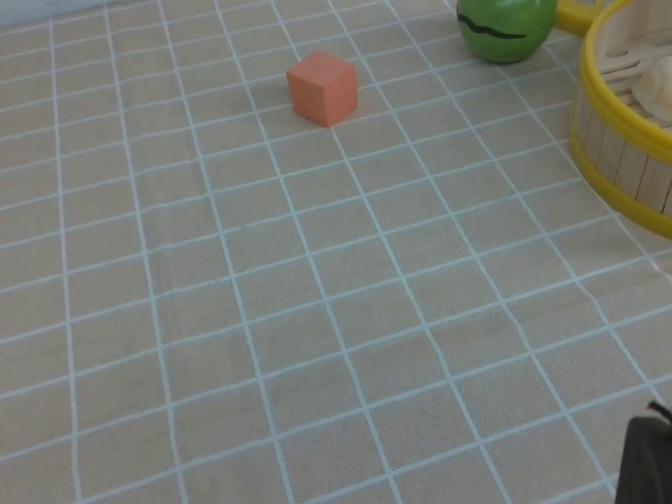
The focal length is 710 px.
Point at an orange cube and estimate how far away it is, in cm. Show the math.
Position in the image: (323, 75)
Opposite edges: (316, 51), (331, 125)
Size in pixels = sqrt((331 - 316)**2 + (125 - 51)**2) = 76 px
Actual size ~ 5.5 cm
Depth = focal length * actual size / size in pixels = 710 * 5.5 / 76 = 51.4 cm
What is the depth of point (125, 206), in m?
0.469
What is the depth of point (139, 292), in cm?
41.8
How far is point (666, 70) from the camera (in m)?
0.463
